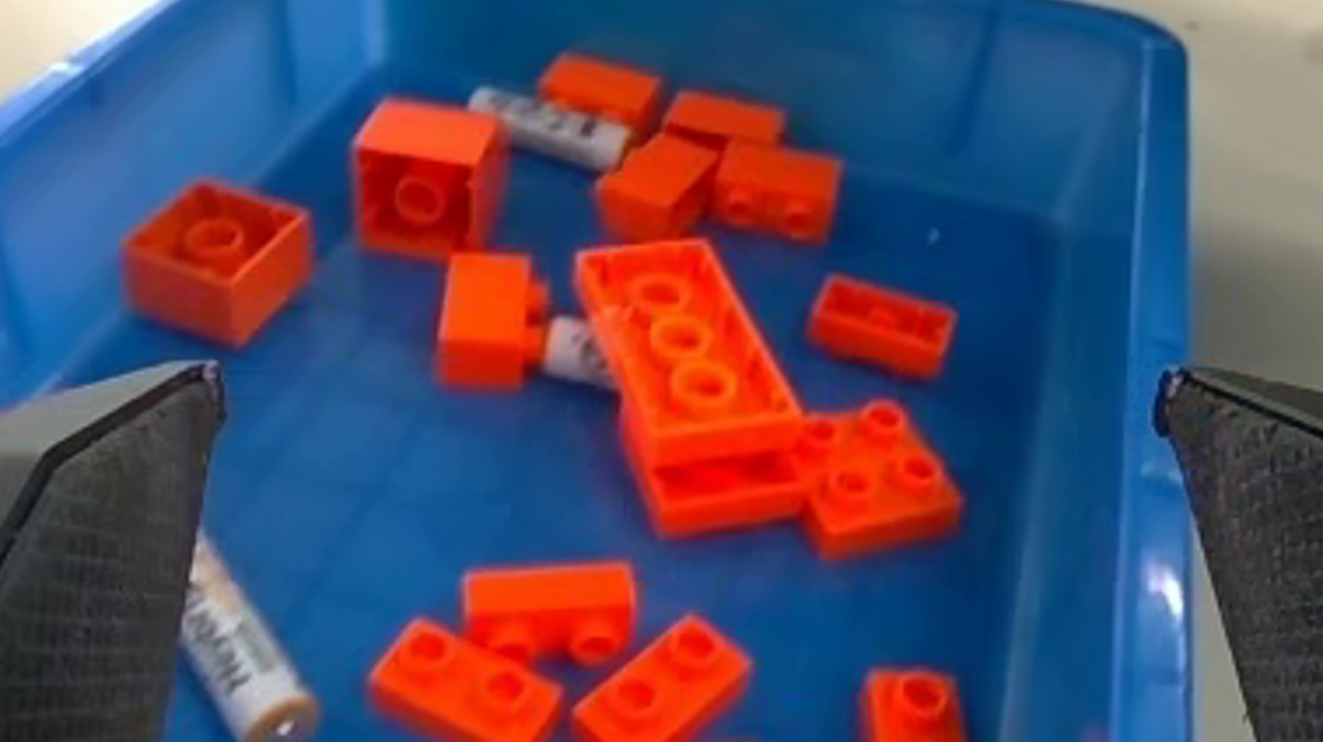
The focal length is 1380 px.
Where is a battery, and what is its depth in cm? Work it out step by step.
Position in the image: (229, 649)
Edges: (197, 676), (268, 629)
Span in the image = sqrt((268 - 197)**2 + (676 - 629)**2) = 85 px
Actual span ~ 1.4 cm
Distance from the camera = focal length * actual span / span in the image = 1380 * 1.4 / 85 = 22.7 cm
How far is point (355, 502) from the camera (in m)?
0.274
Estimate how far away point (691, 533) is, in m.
0.273
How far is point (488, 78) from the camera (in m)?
0.400
